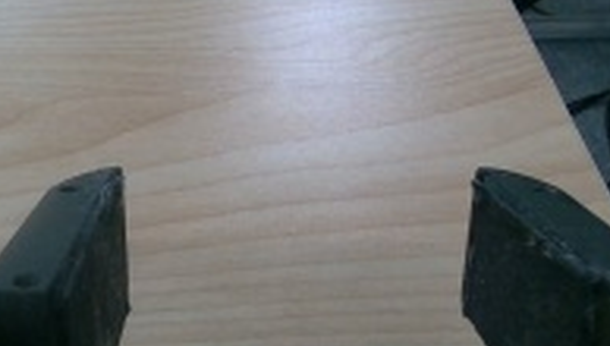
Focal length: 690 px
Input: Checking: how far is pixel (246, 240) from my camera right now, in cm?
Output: About 16.0 cm from the camera.
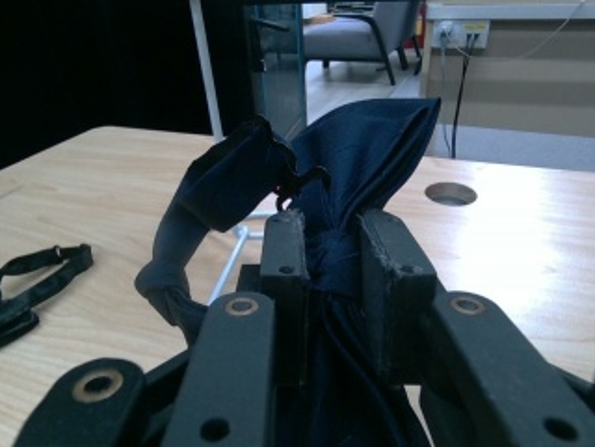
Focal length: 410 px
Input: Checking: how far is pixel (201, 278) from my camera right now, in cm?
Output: About 31.6 cm from the camera.
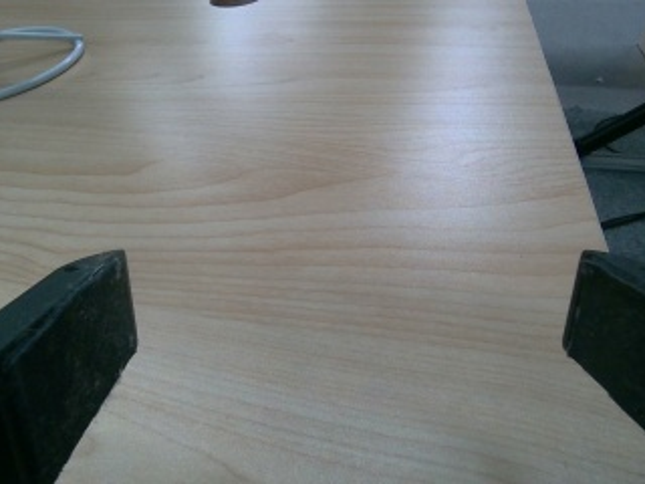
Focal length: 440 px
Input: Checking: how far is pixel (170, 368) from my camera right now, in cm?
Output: About 14.0 cm from the camera.
